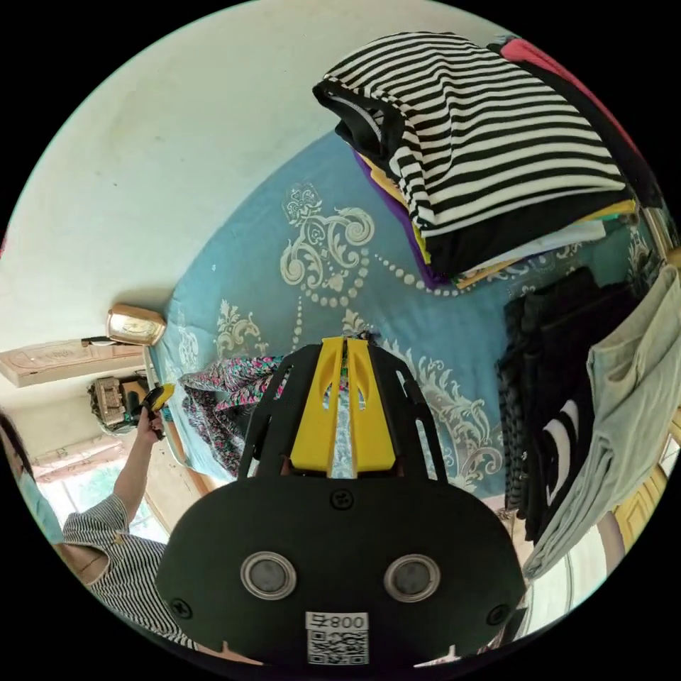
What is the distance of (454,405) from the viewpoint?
29.5 centimetres

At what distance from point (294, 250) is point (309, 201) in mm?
118

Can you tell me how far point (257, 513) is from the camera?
40 millimetres

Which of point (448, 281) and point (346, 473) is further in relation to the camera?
point (346, 473)

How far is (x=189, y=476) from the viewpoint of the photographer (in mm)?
2344

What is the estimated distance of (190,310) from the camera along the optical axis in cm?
62.3

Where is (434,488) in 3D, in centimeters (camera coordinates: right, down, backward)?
(2.7, 4.1, -4.6)

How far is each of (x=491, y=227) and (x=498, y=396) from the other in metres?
0.262

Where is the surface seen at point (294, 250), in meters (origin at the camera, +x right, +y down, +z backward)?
(-0.105, -0.210, -0.393)

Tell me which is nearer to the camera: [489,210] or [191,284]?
[489,210]

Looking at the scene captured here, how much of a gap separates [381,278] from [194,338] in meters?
0.695

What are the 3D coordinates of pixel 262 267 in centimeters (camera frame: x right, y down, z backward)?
(-19.5, -19.2, -43.8)

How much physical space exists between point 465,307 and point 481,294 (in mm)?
34

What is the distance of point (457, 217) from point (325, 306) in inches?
11.10

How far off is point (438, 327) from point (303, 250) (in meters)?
0.302

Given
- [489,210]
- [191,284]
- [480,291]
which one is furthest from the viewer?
[191,284]

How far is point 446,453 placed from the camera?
0.302 m

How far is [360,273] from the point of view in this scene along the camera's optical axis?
340 mm

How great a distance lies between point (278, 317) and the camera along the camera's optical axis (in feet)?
1.418

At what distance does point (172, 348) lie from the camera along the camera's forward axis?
2.492 feet

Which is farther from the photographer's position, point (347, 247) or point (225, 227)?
point (225, 227)

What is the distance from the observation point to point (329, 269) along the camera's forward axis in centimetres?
36.5

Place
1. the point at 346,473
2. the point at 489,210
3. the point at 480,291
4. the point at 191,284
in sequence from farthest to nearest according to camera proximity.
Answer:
1. the point at 191,284
2. the point at 346,473
3. the point at 480,291
4. the point at 489,210
